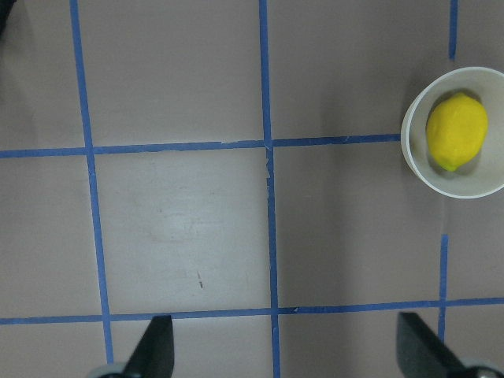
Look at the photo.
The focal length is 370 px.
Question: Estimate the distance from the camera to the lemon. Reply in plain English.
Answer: Approximately 43.0 centimeters.

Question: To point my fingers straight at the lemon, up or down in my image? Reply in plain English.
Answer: Move the hand up.

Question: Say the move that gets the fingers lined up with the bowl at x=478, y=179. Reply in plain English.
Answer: The move is 27.1 centimeters right and 3.7 centimeters up.

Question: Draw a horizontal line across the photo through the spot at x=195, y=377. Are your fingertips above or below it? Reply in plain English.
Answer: In the photo, the fingertips are above the spot at x=195, y=377.

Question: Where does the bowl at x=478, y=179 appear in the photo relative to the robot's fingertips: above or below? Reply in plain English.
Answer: The bowl at x=478, y=179 appears above the robot's fingertips in the photo.

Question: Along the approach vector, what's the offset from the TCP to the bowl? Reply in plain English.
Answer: 31.3 centimeters or so.

